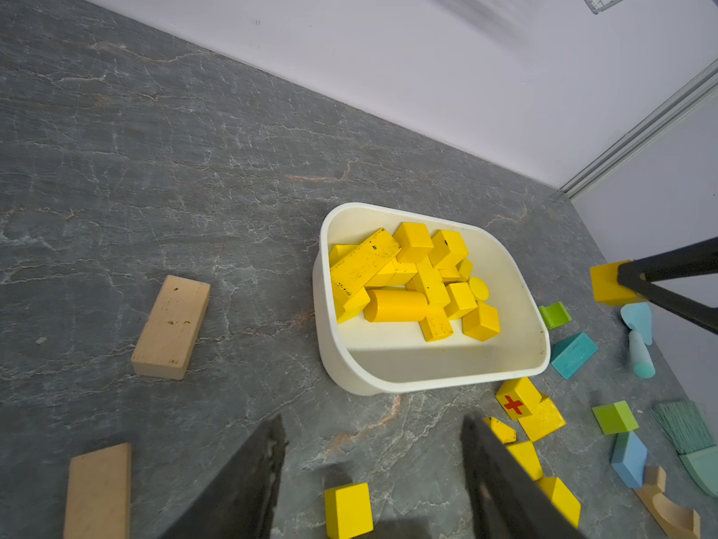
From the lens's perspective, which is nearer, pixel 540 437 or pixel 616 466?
pixel 540 437

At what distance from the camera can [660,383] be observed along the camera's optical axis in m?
0.496

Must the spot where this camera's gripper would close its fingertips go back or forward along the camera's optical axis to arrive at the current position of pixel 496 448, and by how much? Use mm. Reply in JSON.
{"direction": "back", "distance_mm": 19}

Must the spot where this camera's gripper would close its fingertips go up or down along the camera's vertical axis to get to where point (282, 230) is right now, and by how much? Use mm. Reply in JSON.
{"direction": "up", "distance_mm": 88}

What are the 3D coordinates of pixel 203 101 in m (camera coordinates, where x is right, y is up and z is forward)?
(-0.185, 0.188, 0.363)

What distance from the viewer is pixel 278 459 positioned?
0.302ft

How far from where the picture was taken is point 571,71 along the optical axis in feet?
1.797

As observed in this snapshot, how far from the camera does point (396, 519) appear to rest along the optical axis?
0.233 meters

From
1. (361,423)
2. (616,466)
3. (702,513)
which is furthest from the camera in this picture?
(702,513)

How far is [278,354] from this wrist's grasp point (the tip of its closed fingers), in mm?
175

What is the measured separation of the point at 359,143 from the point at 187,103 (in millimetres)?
228

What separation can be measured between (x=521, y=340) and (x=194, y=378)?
1.036 ft

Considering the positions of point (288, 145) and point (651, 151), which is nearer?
point (288, 145)

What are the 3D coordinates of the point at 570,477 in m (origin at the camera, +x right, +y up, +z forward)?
(0.228, -0.209, 0.322)

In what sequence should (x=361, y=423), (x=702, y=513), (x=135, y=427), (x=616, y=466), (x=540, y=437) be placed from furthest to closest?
(x=702, y=513)
(x=616, y=466)
(x=540, y=437)
(x=361, y=423)
(x=135, y=427)

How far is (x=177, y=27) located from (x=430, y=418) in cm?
54.4

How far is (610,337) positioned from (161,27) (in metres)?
0.798

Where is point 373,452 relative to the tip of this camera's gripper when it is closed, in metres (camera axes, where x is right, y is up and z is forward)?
(0.010, -0.091, 0.153)

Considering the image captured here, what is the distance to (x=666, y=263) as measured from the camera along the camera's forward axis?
0.204m

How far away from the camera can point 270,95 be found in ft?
1.394

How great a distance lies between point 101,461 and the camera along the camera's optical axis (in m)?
0.172

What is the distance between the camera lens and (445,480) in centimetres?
26.3

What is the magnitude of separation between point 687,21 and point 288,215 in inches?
29.75

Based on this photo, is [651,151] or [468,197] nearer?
[468,197]

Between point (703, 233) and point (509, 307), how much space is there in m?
0.538

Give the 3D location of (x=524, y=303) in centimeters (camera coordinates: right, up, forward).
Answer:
(18.7, -3.6, 33.7)

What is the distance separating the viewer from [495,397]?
1.090 feet
